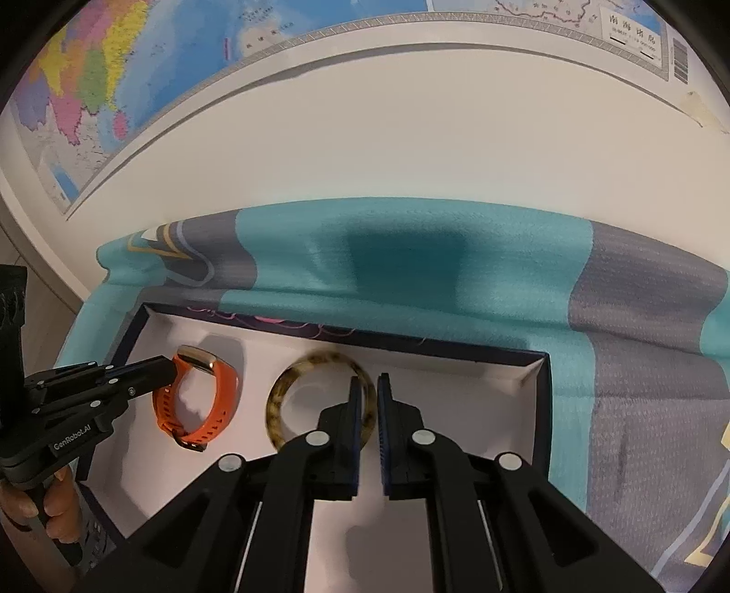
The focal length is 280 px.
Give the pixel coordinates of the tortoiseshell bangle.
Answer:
[292,388]

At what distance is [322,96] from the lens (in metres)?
0.121

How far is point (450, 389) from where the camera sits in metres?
0.133

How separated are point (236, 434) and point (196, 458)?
0.036m

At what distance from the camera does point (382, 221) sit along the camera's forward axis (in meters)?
0.167

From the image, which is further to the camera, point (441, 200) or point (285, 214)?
point (285, 214)

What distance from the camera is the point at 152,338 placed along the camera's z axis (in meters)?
0.201

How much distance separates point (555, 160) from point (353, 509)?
209 mm

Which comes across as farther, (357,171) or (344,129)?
(357,171)

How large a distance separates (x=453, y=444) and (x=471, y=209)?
0.431ft

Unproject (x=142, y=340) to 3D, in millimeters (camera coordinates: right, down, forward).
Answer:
(-203, 22, 193)

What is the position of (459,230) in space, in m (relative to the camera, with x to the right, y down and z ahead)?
(0.055, -0.050, 0.153)

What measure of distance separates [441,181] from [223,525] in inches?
7.15

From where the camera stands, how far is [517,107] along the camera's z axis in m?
0.096

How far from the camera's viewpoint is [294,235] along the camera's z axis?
0.628 ft

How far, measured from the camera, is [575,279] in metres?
0.143

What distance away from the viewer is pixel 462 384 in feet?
0.436
